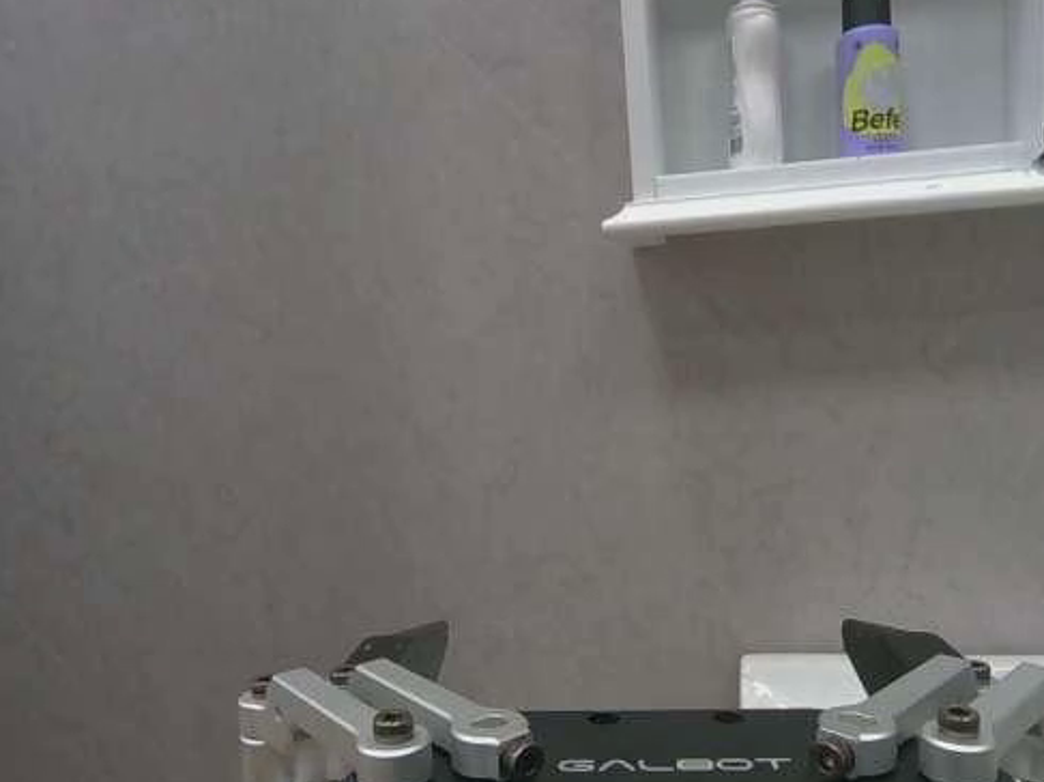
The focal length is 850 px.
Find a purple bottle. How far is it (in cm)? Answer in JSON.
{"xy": [868, 46], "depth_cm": 60.4}
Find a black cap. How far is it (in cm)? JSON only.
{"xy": [864, 3], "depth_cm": 60.4}
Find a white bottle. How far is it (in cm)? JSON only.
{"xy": [755, 24], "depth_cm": 62.0}
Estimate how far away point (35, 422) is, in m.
0.881
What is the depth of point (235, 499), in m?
0.852
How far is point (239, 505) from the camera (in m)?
0.852
